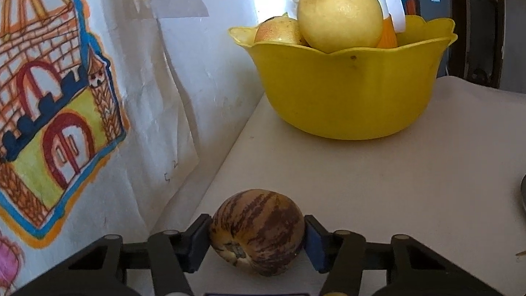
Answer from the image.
With x increasing toward the image's left edge, which of the brown-striped fruit at x=258, y=227 or the large yellow fruit at x=339, y=15 has the larger x?
The brown-striped fruit.
Working up from the photo's lower edge, would the large yellow fruit at x=339, y=15 be met later than the brown-striped fruit at x=258, y=227?
Yes.
Scanning the image from left to right, is the large yellow fruit at x=339, y=15 passed before the brown-striped fruit at x=258, y=227?
No.
With y measured upward from the image's bottom edge, which of the large yellow fruit at x=339, y=15 or the brown-striped fruit at x=258, y=227 comes first when sorting by y descending?
The large yellow fruit.
